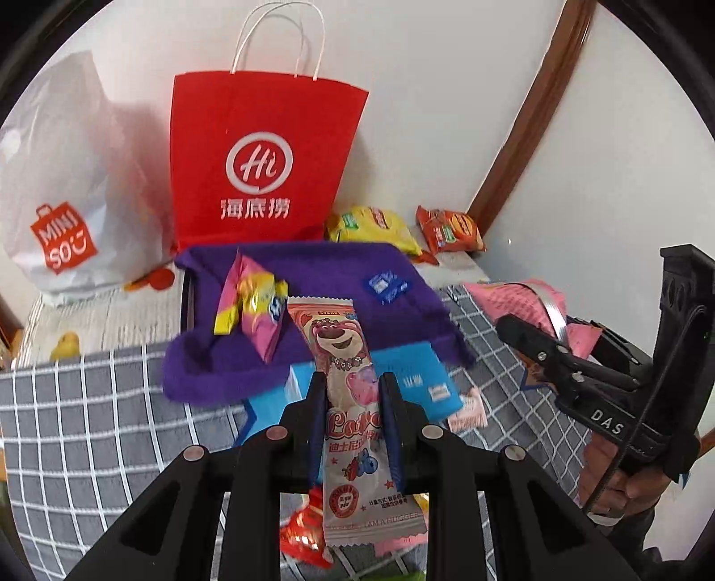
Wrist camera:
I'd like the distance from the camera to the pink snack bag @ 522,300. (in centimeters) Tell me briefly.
I'd say 14.8 cm.
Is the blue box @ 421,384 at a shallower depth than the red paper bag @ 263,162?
Yes.
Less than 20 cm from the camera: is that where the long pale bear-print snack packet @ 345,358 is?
Yes.
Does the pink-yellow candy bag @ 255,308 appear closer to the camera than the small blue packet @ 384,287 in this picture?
Yes.
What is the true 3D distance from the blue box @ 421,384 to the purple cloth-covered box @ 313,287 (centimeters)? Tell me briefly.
Just about 20.5 cm.
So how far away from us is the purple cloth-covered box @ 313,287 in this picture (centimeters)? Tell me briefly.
38.1 cm, roughly.
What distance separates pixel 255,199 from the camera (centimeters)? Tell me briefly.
That's 32.5 cm.
